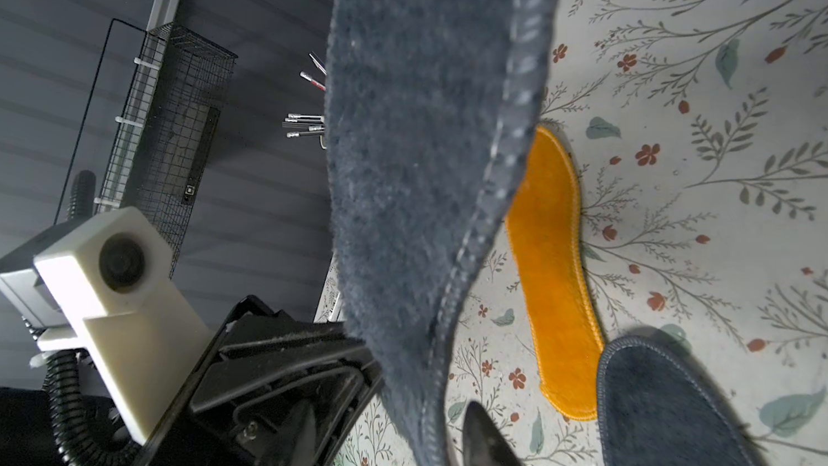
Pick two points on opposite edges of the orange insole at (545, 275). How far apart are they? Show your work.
Actual span ≈ 5.2 cm
Endpoints: (520, 280), (582, 270)
Span in the image = sqrt((582 - 520)^2 + (280 - 270)^2) = 63 px
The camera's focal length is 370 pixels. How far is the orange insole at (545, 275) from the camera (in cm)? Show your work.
Distance = focal length * actual span / span in the image = 370 * 5.2 / 63 = 30.5 cm
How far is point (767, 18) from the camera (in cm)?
23.6
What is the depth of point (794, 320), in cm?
19.7
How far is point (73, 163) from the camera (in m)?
0.562
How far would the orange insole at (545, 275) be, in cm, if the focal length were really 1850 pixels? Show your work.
Distance = focal length * actual span / span in the image = 1850 * 5.2 / 63 = 152.7 cm
